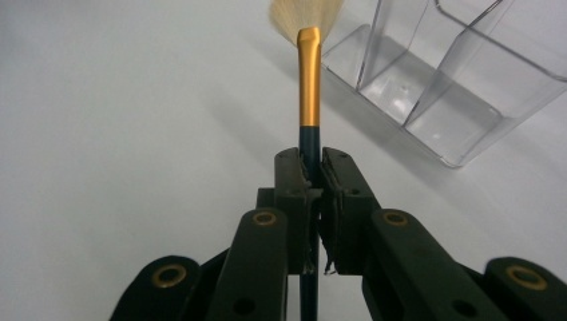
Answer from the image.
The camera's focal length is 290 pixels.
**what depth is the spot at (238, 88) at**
Roughly 0.219m

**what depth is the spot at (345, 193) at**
Roughly 0.076m

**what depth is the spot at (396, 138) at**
Roughly 0.194m

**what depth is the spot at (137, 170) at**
Roughly 0.197m

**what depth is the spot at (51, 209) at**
Roughly 0.190m

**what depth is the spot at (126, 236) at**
Roughly 0.179m

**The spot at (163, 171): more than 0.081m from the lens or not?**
Yes

